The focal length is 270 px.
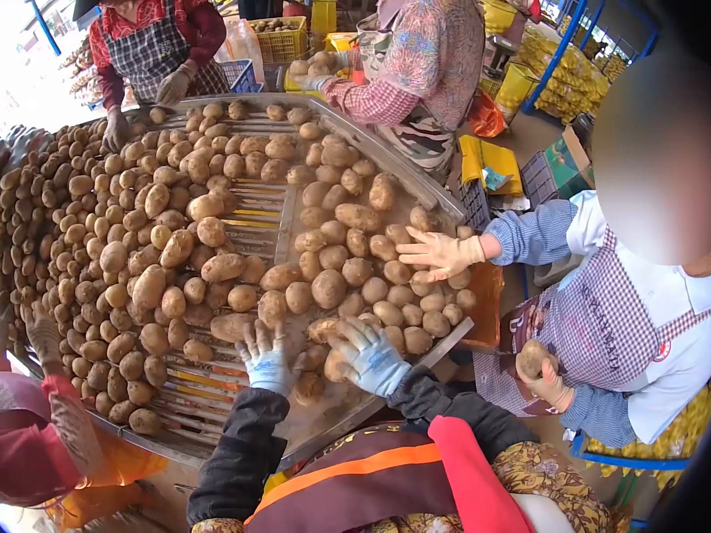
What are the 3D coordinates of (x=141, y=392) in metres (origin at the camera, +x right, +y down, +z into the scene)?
(-0.435, 0.269, 0.391)

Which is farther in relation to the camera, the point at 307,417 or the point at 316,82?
the point at 316,82

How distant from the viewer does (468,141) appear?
1361 mm

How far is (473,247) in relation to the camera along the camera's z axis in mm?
535

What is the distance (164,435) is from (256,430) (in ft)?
0.982

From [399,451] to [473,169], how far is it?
1.413 m

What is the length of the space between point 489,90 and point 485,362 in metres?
2.141

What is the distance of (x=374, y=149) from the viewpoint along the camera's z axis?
0.664 metres

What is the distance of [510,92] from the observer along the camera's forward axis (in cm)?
142.4

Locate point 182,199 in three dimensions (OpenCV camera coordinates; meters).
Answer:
(-0.413, -0.164, 0.545)

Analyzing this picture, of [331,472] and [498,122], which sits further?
[498,122]

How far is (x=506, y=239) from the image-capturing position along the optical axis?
503 millimetres

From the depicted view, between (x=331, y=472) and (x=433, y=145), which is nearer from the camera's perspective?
(x=331, y=472)

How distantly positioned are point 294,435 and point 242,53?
2.027 meters

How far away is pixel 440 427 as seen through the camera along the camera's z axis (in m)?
0.279

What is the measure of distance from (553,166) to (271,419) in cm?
150.8

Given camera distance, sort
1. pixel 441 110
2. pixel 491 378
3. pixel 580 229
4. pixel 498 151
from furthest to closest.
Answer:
pixel 498 151
pixel 491 378
pixel 441 110
pixel 580 229

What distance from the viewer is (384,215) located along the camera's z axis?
0.657 m

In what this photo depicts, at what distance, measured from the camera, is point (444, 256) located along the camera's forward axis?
556 mm

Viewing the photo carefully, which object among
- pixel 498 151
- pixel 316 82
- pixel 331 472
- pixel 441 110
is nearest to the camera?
pixel 331 472

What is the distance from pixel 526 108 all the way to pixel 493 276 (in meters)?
2.326

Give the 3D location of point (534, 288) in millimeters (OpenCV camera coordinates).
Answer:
(1000, 123, 1274)

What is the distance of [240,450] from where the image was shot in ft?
0.985
